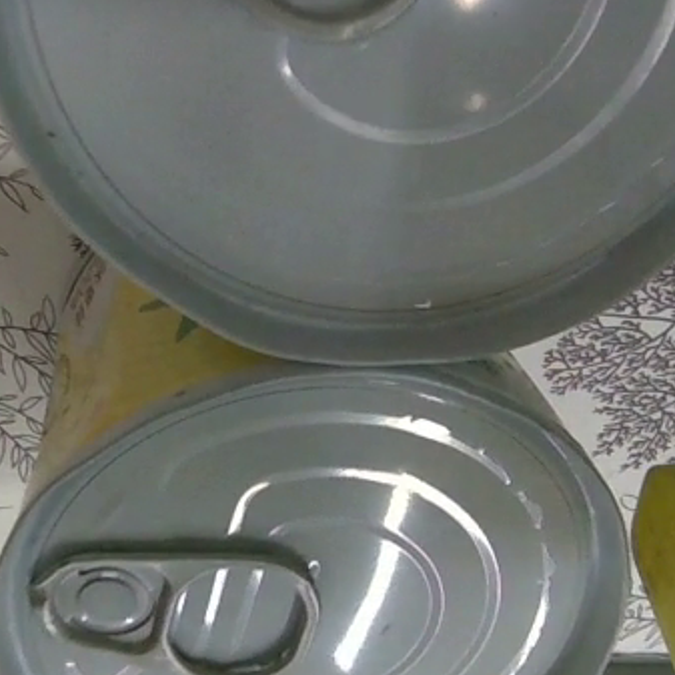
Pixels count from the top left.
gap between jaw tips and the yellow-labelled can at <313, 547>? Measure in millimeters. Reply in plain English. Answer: Straight-line range from the fingertips to the yellow-labelled can at <313, 547>: 13 millimeters.
